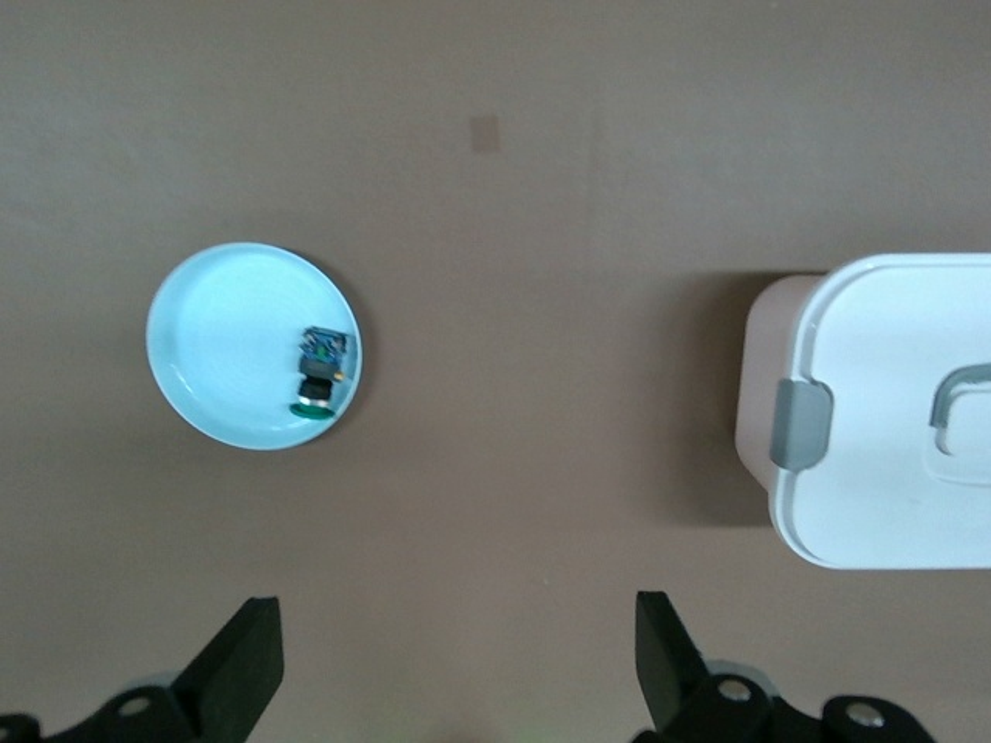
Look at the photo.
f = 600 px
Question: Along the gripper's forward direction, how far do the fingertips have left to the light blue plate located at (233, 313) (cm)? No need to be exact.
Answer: 38

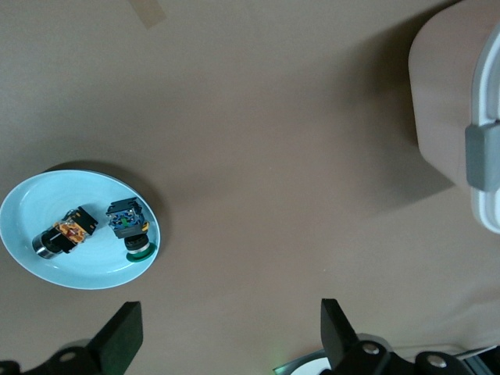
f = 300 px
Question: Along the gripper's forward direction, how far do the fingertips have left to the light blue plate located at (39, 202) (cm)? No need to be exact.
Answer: 21

